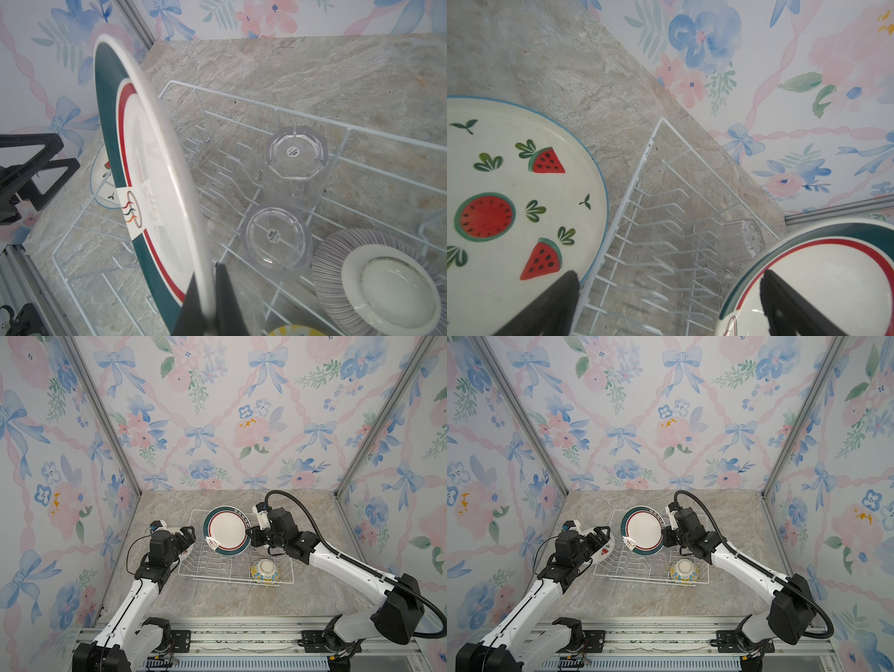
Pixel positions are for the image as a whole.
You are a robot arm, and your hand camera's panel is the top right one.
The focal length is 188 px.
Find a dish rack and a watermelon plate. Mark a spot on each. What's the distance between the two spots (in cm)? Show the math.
Dish rack: pixel (659, 163), depth ≈ 39.0 cm
Watermelon plate: pixel (492, 203), depth ≈ 17.8 cm
Gap across the image ≈ 15.2 cm
Depth gap = 39.0 - 17.8 = 21.2 cm
Total distance = sqrt(gap across the image^2 + depth gap^2) = sqrt(15.2^2 + 21.2^2) = 26.1 cm
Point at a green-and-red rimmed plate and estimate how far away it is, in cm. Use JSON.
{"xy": [826, 285], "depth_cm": 17.9}
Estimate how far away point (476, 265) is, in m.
0.158
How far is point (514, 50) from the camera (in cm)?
26.2
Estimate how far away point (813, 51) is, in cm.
39.2
